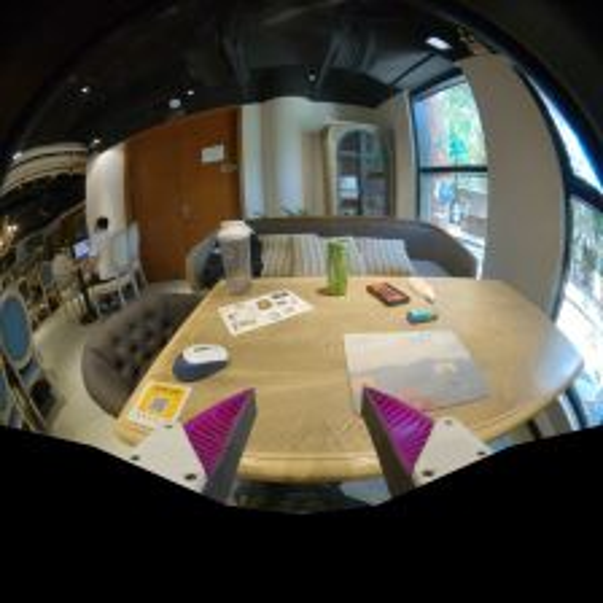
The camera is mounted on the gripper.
Q: Q: distance between the round wooden table @ (324, 378) and the spot at (173, 273) (millimeters)? Return JSON.
A: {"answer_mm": 3438}
Q: Distance from camera to the round wooden table @ (324, 378): does it exceed 800 millimeters? Return JSON.
A: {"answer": false}
Q: Estimate the true distance between the spot at (165, 251) and the spot at (130, 316). (in millimeters) Return JSON.
A: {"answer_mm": 2791}
Q: Estimate the distance that separates the spot at (257, 200) and the spot at (343, 281). (in millimeters) Return JSON.
A: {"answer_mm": 2650}
Q: Which is the more distant of the spot at (257, 200) and the spot at (130, 316)? Return JSON.
A: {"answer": "spot at (257, 200)"}
Q: Which one is farther, camera-wise: the spot at (214, 429) or the spot at (189, 461)? Return JSON.
A: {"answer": "spot at (214, 429)"}
Q: does the camera sit more than 300 millimeters from the spot at (343, 281)
Return JSON.
A: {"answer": true}
Q: distance camera the spot at (173, 273)
(in millimeters) Return JSON.
A: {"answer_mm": 3145}
